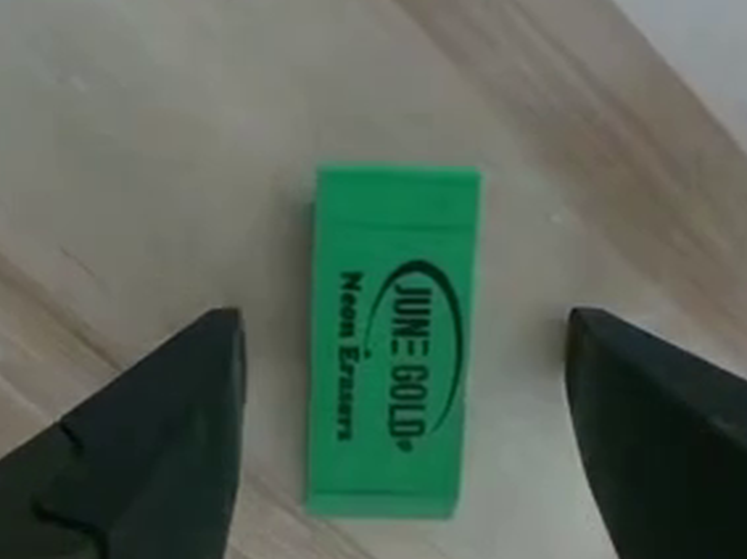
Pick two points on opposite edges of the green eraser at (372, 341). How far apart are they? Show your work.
Real size ≈ 1.9 cm
Opposite edges: (310, 338), (469, 346)
Size in pixels = √((469 − 310)² + (346 − 338)²) = 159 px
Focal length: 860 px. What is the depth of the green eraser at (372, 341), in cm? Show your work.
Depth = focal length × real size / size in pixels = 860 × 1.9 / 159 = 10.3 cm
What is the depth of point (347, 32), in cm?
10.2
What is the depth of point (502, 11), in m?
0.10
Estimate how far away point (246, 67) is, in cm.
10.3
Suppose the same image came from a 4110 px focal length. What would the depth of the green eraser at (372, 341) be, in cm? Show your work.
Depth = focal length × real size / size in pixels = 4110 × 1.9 / 159 = 49.1 cm
